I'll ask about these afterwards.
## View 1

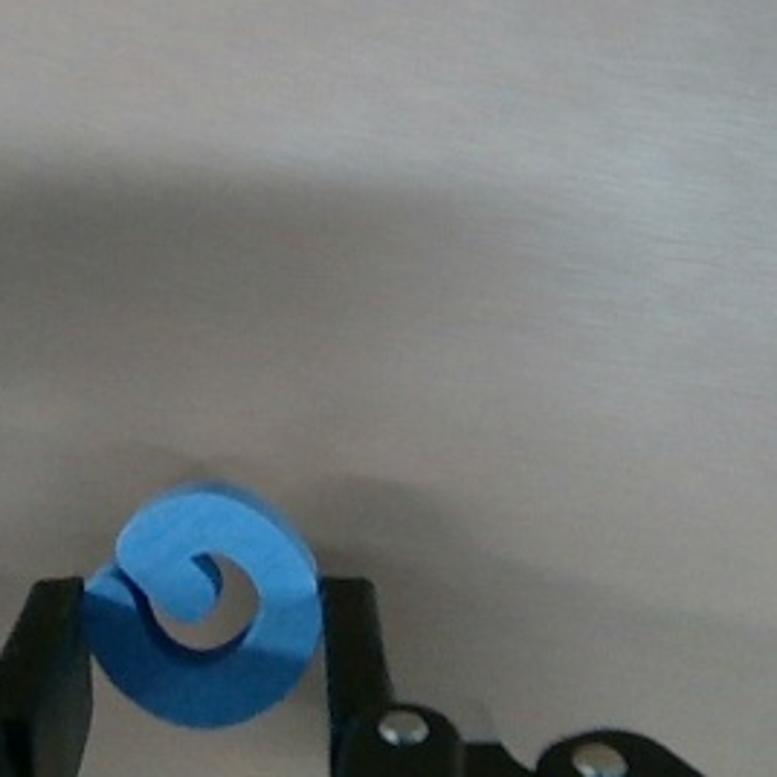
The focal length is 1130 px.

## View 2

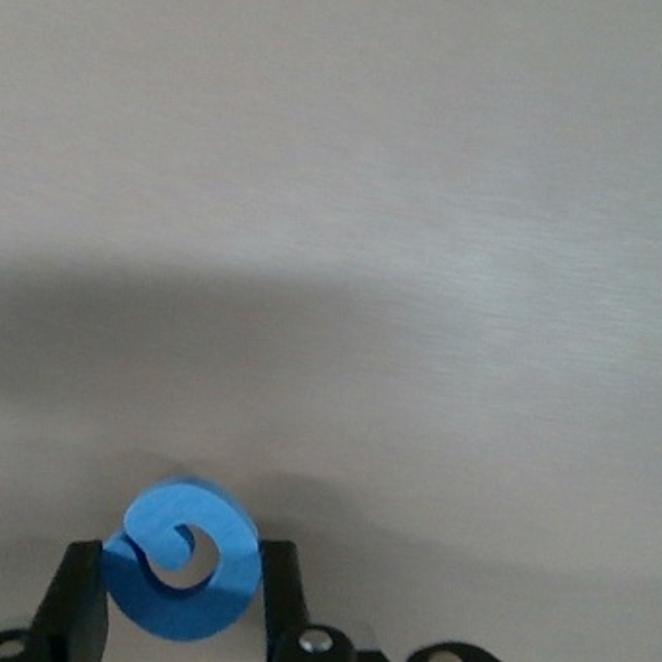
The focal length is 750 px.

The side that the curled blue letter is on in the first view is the left.
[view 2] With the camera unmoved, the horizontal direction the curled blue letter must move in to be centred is right.
